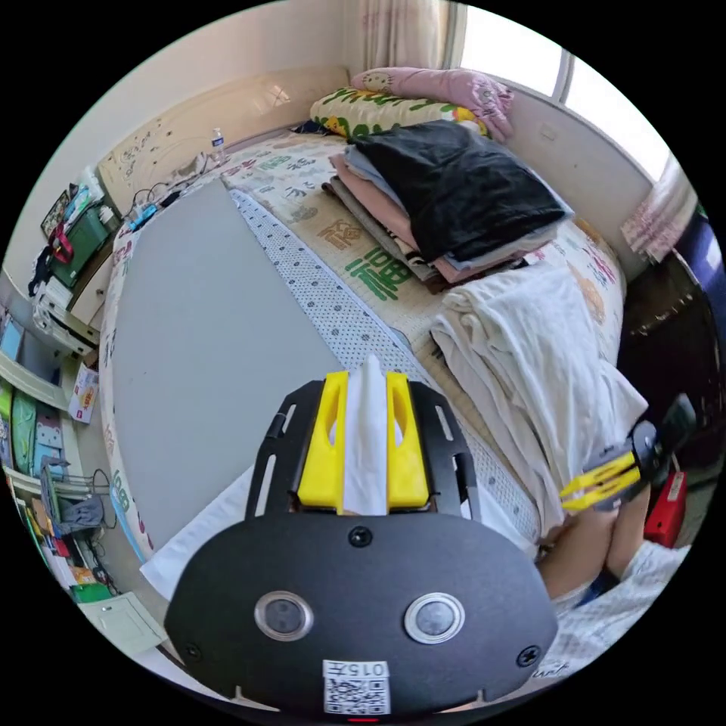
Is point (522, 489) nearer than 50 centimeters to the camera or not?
Yes.

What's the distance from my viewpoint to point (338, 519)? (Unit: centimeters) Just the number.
4.9

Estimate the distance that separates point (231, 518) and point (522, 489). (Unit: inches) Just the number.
16.5

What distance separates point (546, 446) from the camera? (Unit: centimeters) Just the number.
21.8

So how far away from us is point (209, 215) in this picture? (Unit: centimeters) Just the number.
45.9

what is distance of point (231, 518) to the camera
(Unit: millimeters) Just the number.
208

